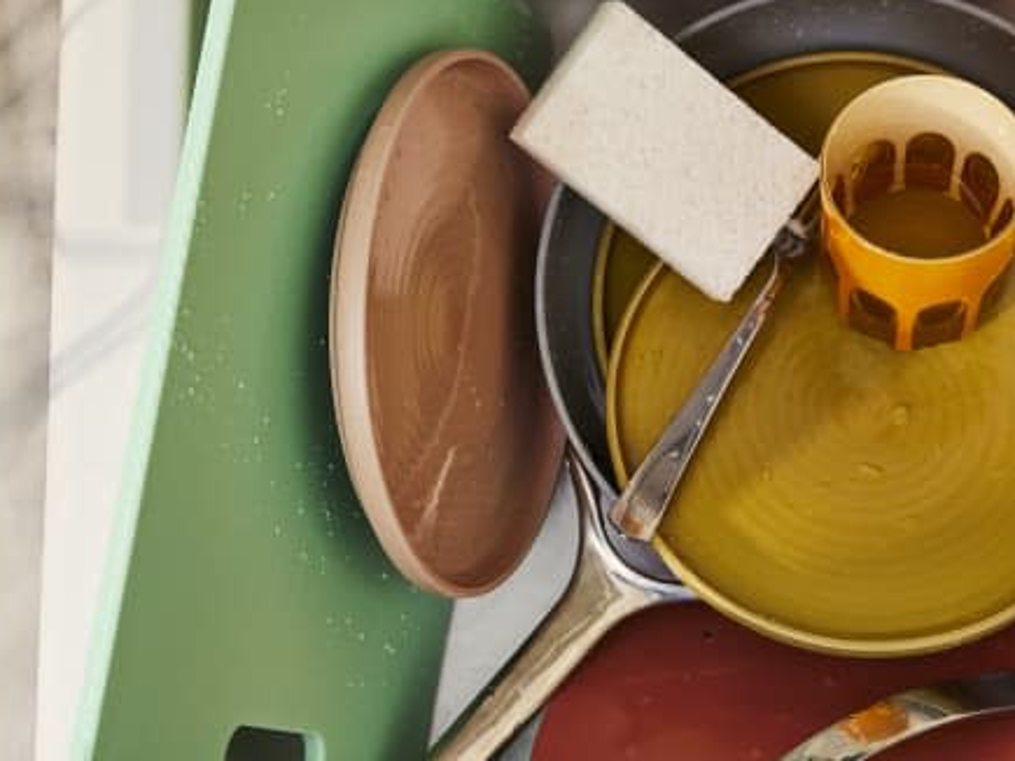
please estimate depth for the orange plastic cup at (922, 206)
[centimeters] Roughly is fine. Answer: 110
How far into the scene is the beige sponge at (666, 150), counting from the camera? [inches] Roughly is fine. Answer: 42
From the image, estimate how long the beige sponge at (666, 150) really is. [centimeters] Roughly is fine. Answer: 10
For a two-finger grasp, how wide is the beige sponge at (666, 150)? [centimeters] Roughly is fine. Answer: 6
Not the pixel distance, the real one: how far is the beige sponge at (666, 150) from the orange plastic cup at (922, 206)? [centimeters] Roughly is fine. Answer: 11
